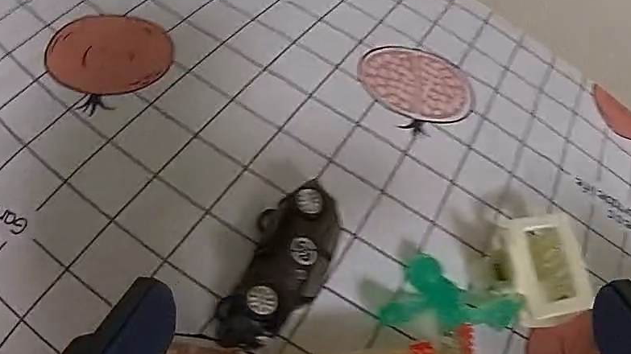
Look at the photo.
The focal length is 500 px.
I need the width of the small black toy car.
About 2.7 cm.
